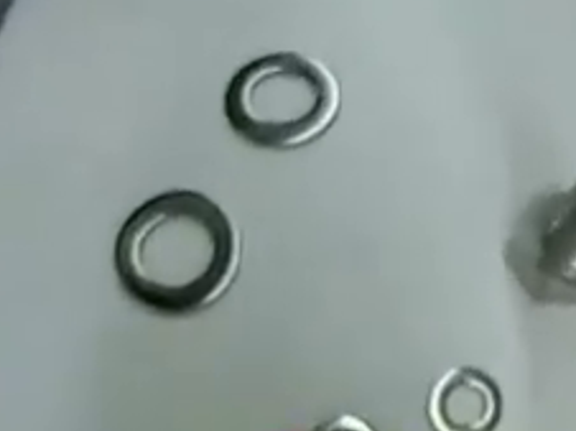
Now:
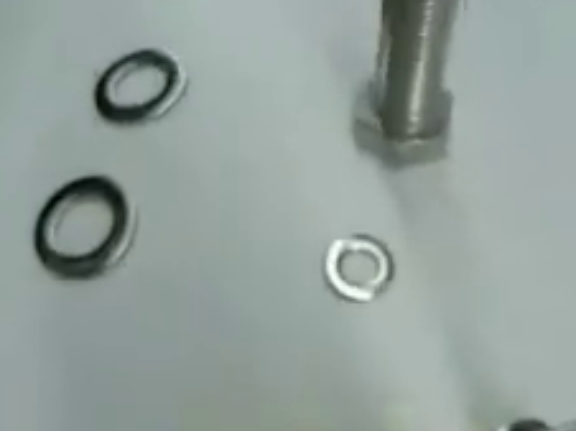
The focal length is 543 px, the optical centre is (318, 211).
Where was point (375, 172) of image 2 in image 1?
[516, 300]
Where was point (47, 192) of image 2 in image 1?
[143, 195]
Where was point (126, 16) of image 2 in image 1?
[284, 7]
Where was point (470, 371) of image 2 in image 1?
out of view
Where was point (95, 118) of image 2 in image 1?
[221, 123]
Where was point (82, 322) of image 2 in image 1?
[148, 364]
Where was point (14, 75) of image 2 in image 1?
[142, 33]
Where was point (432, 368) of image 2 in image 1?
out of view
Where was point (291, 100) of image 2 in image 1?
[449, 179]
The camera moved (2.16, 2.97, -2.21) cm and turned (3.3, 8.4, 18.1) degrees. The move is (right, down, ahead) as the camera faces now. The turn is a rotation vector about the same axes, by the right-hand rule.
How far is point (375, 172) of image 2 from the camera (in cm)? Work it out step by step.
Match in image 1: (516, 300)
Lens distortion: too large to triangulate
Depth by eye ≈ 16.7 cm
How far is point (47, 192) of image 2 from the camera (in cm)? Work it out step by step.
Match in image 1: (143, 195)
Lens distortion: too large to triangulate
Depth by eye ≈ 16.9 cm
